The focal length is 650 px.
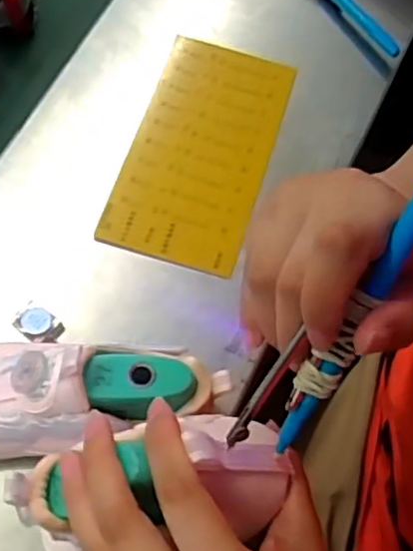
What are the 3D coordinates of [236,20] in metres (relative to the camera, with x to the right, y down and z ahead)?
(0.027, -0.211, 0.575)

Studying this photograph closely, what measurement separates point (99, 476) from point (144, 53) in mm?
402

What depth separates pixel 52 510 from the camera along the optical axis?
0.907 ft

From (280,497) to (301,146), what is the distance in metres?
0.316

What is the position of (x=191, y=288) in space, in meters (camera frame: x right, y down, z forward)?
(-0.011, 0.010, 0.465)

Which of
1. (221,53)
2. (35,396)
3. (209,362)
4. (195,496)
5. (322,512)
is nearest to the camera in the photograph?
(195,496)

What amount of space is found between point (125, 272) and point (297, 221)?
0.781 ft

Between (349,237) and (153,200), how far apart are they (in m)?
0.296

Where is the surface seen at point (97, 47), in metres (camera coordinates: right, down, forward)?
(-0.085, -0.177, 0.547)

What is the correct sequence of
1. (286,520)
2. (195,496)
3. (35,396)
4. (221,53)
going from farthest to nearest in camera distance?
(221,53)
(35,396)
(286,520)
(195,496)

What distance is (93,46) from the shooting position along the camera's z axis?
1.793ft

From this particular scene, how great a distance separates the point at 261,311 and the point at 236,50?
1.154 ft

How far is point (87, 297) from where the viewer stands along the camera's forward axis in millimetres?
463

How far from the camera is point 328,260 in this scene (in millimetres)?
212

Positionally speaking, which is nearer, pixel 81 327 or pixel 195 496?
pixel 195 496

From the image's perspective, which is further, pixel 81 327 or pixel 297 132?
pixel 297 132

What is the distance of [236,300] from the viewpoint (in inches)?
18.06

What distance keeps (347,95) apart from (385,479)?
309 millimetres

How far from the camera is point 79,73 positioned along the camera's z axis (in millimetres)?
538

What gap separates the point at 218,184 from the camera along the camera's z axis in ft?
1.640

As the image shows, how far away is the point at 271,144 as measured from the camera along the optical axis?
51.7cm

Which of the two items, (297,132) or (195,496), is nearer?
(195,496)

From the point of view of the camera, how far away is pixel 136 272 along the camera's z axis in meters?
0.471
